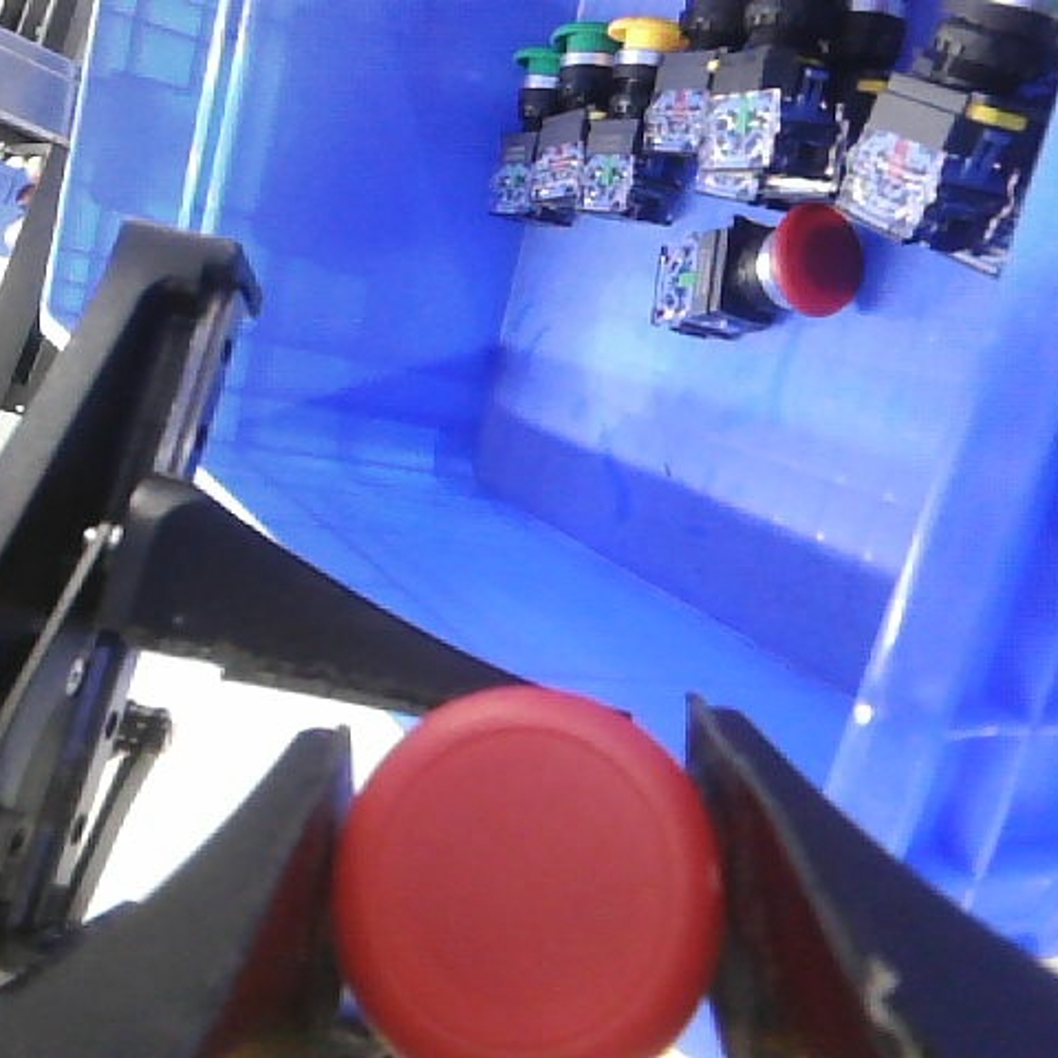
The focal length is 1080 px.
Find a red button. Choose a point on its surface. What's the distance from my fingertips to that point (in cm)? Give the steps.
Where the fingertips would meet: pixel (522, 799), depth ≈ 11.7 cm
Red button: pixel (530, 891), depth ≈ 9.7 cm
Ahead = object depth − fingertip depth = 9.7 − 11.7 = -2.0 cm
Right of the fingertips ≈ 0.1 cm
Down from the fingertips ≈ 0.3 cm
Distance = √(ahead² + right² + down²) = √((-2.0)² + 0.1² + 0.3²) = 2.0 cm
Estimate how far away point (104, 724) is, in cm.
15.6
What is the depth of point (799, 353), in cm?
38.1
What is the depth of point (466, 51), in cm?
51.7
